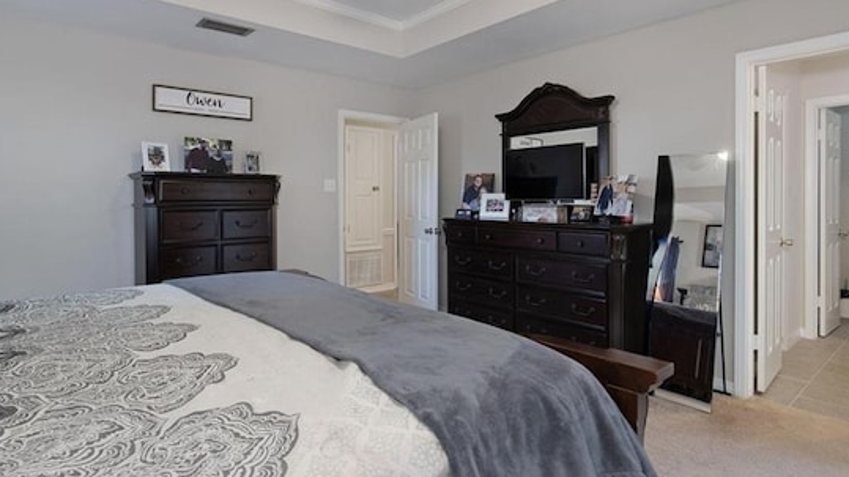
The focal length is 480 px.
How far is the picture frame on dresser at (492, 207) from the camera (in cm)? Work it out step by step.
Endpoints: (479, 207), (510, 207)
Actual size ≈ 25.8 cm
Size in the image = 510 - 479 = 31 px
Depth = focal length * actual size / size in the image = 480 * 25.8 / 31 = 399.5 cm
